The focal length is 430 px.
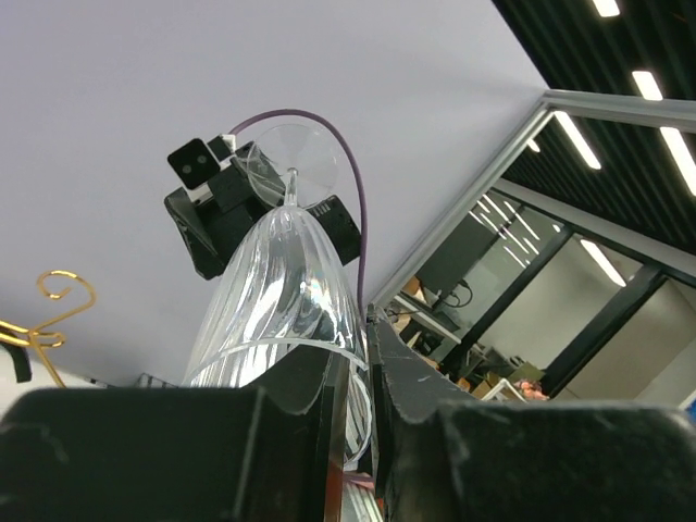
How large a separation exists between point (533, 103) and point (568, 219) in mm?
4205

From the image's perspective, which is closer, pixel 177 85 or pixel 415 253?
pixel 177 85

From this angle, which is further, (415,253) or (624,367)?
(624,367)

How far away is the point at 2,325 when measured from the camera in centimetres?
64.4

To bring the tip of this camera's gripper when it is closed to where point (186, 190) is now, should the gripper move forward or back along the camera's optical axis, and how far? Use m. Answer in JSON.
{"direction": "forward", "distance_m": 0.271}

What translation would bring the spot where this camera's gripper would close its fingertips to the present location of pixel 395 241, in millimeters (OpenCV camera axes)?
(85, -60, 729)

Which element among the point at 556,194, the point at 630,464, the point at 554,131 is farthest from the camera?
the point at 556,194

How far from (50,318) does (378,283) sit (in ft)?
1.987

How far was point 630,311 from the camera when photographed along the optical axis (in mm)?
3944

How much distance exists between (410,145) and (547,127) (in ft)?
11.416

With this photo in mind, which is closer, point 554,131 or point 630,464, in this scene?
point 630,464

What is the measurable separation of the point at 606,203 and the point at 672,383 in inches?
67.95

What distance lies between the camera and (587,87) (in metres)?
2.737

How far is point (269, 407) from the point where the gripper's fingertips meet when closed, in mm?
116

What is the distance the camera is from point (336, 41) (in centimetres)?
67.7

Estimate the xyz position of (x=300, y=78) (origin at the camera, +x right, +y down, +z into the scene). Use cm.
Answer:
(-8.6, -29.5, 68.4)

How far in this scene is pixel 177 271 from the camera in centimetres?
75.7

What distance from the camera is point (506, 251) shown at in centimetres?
517.6

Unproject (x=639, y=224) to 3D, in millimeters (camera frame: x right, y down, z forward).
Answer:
(2659, -345, 3905)

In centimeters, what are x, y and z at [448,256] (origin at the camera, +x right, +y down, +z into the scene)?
(23.8, -1.4, 106.5)

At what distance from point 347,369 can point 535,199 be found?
17.772 feet

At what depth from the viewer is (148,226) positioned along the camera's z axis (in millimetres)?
708

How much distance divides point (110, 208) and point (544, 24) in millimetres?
2788

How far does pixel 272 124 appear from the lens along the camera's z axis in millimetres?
694

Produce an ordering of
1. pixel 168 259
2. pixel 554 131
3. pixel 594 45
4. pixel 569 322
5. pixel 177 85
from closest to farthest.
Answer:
pixel 177 85 < pixel 168 259 < pixel 594 45 < pixel 554 131 < pixel 569 322

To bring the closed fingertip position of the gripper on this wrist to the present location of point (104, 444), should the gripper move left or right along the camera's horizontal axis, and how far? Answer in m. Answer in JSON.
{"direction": "left", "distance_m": 0.020}

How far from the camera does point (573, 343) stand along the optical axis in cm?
409.6
